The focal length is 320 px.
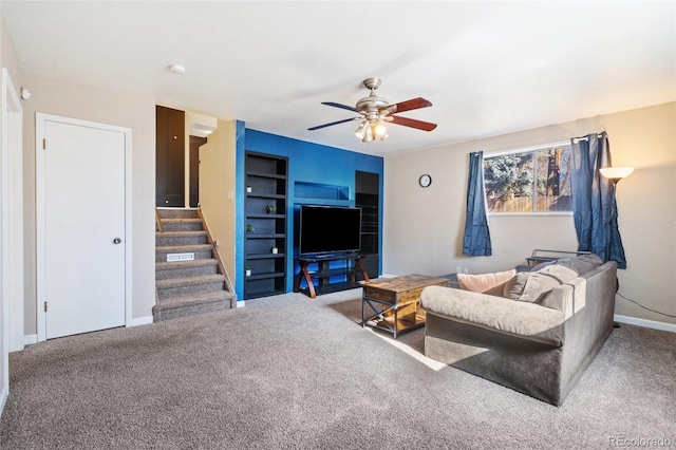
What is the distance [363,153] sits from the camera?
20.8ft

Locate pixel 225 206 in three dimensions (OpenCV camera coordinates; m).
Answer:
(-1.63, -0.27, 4.65)

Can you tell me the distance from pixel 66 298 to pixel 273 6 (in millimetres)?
3297

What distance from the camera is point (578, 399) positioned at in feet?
6.91

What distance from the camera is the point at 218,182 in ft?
16.1

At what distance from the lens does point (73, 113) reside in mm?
3166

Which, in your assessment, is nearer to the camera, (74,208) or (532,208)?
(74,208)

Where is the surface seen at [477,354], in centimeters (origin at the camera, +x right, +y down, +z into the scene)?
(104, 96, 238)

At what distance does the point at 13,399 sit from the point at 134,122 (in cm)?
266

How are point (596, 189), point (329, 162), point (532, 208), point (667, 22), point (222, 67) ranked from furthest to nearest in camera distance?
point (329, 162)
point (532, 208)
point (596, 189)
point (222, 67)
point (667, 22)

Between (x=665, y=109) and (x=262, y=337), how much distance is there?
4.98 metres

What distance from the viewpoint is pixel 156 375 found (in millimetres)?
2400

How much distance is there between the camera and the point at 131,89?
3.30m

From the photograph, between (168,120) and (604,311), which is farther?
(168,120)

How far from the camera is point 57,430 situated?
1.77 meters

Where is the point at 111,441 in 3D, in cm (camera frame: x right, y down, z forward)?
(-119, 113, 169)

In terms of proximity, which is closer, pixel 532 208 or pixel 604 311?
pixel 604 311

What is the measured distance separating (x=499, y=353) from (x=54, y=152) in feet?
14.0

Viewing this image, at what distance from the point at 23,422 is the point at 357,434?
1899 millimetres

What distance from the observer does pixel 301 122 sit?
4.39m

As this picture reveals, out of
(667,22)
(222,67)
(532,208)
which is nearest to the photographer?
(667,22)

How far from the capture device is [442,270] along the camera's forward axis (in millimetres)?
5613

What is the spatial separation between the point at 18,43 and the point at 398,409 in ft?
12.6
